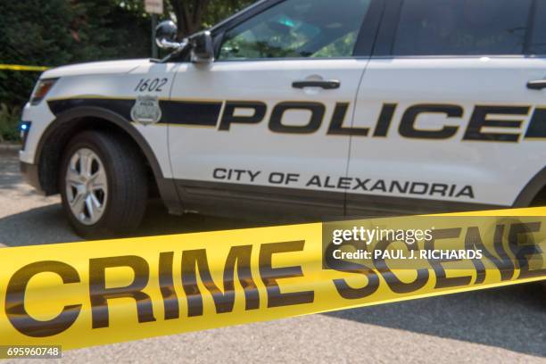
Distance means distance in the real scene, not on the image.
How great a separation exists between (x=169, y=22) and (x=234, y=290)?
2.20m

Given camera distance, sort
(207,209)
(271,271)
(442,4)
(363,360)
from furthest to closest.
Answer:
1. (207,209)
2. (442,4)
3. (363,360)
4. (271,271)

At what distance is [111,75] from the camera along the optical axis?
3.16 metres

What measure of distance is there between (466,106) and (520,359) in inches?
46.1

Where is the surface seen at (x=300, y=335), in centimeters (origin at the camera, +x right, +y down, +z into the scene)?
(12, 71, 219)

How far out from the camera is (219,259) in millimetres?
1523

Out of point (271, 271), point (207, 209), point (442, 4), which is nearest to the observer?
point (271, 271)

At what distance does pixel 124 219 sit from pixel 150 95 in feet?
2.74

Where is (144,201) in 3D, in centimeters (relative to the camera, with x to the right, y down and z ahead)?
(-86, 13, 320)

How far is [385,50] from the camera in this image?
8.46ft

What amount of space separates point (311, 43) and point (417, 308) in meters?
1.60

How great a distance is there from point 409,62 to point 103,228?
7.17 ft

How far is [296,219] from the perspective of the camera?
283 cm

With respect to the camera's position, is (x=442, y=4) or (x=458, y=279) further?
(x=442, y=4)

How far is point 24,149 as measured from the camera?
348 centimetres

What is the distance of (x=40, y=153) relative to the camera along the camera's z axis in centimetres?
340

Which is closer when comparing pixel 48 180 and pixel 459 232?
pixel 459 232

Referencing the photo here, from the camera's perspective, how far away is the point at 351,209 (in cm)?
263

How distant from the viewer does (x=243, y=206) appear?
291 cm

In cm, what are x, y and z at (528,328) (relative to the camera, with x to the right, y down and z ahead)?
(123, 71, 230)

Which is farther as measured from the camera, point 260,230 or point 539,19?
point 539,19

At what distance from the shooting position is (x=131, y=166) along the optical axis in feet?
10.3

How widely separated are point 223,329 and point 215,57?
163 centimetres
